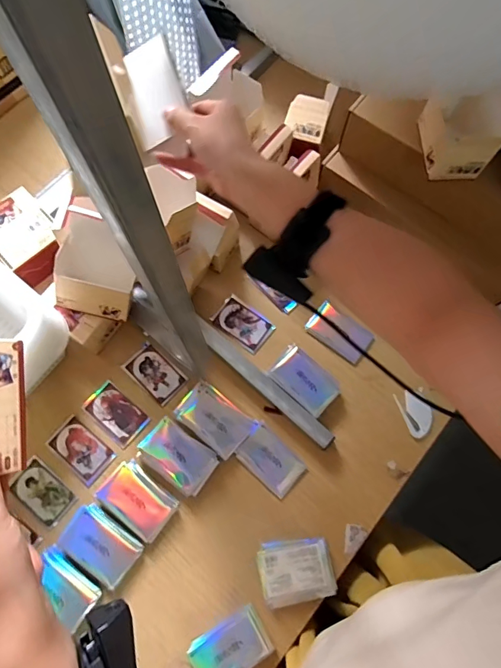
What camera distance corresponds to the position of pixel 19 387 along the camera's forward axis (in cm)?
32.5

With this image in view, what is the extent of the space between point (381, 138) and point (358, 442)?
0.454m

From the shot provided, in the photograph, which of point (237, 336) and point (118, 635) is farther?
point (237, 336)

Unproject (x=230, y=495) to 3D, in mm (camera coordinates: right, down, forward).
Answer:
(-30, 236, 613)

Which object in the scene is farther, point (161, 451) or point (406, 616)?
point (161, 451)

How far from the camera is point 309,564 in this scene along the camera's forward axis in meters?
0.568

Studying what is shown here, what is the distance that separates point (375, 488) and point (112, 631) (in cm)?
41.6

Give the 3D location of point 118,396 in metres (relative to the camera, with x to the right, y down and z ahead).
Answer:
(-0.205, 0.097, 0.653)

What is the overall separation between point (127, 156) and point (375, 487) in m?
0.583

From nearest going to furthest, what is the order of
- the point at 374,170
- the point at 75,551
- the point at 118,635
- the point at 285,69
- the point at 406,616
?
1. the point at 406,616
2. the point at 118,635
3. the point at 75,551
4. the point at 374,170
5. the point at 285,69

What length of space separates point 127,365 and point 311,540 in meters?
0.376

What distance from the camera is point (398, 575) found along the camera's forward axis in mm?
557

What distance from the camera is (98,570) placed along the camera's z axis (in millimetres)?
572

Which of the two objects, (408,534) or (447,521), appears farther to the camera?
(447,521)

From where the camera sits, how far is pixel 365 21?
24.47 inches

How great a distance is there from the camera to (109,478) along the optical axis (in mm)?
601

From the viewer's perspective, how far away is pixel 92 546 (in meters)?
0.574

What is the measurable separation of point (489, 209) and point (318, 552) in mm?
533

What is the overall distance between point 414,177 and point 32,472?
709 millimetres

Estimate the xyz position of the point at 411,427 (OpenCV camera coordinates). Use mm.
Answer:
(247, 144, 647)

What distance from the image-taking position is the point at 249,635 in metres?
0.556

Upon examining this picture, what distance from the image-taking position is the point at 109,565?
572mm

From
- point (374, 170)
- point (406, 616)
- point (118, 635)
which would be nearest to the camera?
point (406, 616)
